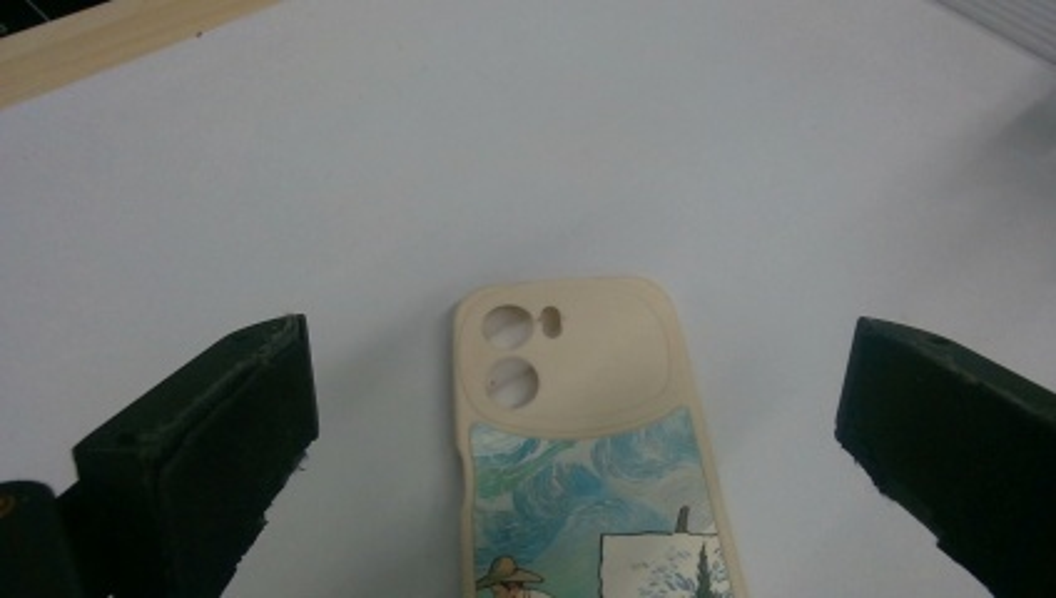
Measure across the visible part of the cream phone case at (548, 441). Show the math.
Real size ≈ 8.2 cm
Edge pixels: (457, 446), (706, 435)
Apparent size = √((706 − 457)² + (446 − 435)²) = 249 px
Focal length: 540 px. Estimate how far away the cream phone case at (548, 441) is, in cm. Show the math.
Depth = focal length × real size ÷ apparent size = 540 × 8.2 ÷ 249 = 17.8 cm
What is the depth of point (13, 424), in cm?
18.3
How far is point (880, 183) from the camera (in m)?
0.247
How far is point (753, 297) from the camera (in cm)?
21.6
